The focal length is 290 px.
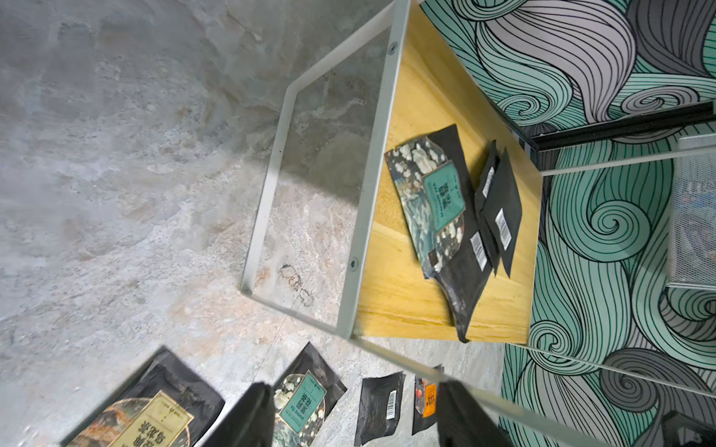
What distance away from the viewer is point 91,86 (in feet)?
0.666

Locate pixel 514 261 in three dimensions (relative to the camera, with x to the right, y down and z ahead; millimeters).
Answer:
(169, 39, 308)

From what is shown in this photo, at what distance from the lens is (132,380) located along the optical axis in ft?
0.704

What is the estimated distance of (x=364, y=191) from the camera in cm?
16.6

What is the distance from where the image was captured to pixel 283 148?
30.1cm

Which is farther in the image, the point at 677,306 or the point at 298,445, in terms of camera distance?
the point at 677,306

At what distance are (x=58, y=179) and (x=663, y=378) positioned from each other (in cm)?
95.4

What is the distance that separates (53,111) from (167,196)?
8.0 cm

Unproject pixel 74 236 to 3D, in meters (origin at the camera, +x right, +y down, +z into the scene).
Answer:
(-0.194, 0.009, 0.195)

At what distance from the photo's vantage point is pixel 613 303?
0.647m

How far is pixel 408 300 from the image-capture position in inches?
7.14

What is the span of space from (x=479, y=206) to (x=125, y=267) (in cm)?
27.6

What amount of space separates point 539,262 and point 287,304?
2.400 feet

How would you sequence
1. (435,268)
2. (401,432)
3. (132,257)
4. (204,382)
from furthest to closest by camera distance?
(401,432)
(204,382)
(132,257)
(435,268)

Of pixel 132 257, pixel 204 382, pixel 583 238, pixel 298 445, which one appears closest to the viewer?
pixel 132 257

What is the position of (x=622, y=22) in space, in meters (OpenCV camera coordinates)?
(0.433, -0.308, 0.482)

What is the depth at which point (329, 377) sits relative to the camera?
33.2 centimetres

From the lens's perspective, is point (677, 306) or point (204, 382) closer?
point (204, 382)

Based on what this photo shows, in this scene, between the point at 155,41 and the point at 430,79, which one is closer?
the point at 430,79

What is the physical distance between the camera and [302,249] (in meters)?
0.316

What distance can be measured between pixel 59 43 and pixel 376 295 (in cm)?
25.9

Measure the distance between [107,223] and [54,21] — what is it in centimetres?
12.7

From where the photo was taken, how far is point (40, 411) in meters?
0.182
